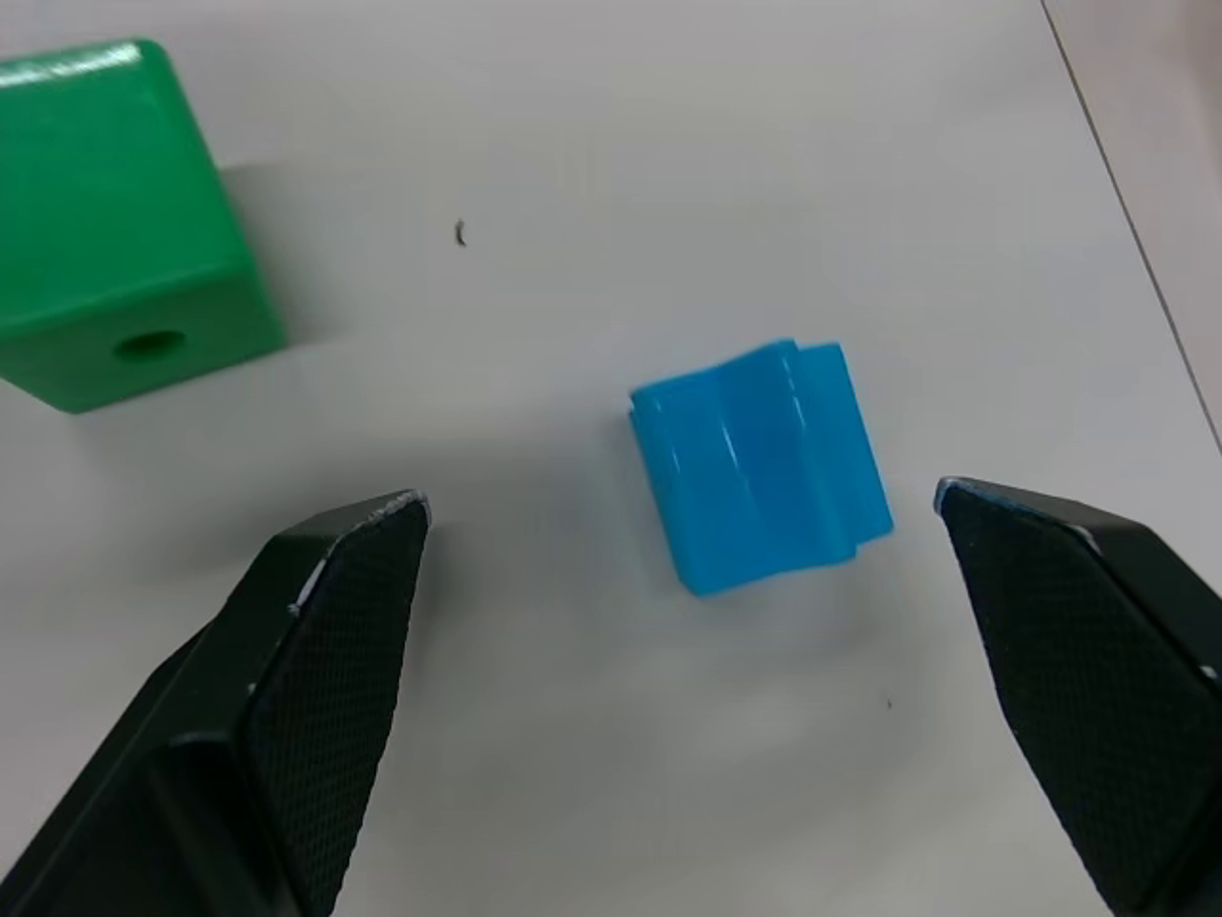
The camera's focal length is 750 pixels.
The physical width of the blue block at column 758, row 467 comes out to 3 cm.
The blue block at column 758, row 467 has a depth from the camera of 10 cm.
